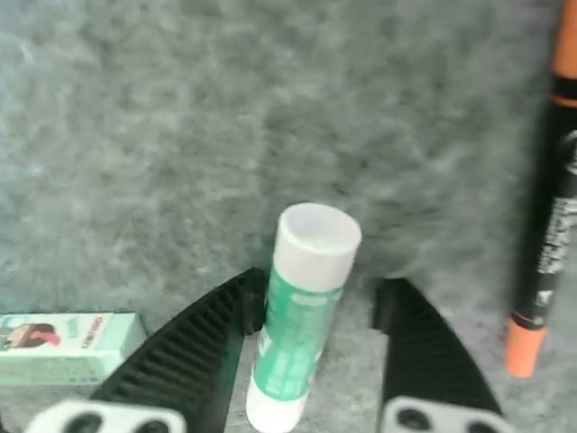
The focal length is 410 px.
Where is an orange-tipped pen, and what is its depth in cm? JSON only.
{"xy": [550, 216], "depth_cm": 9.7}
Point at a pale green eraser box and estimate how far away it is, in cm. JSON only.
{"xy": [68, 346], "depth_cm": 11.6}
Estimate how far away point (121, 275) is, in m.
0.12
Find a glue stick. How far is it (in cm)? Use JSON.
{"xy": [297, 334], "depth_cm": 10.6}
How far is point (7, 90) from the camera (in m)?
0.09
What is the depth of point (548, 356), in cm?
14.3
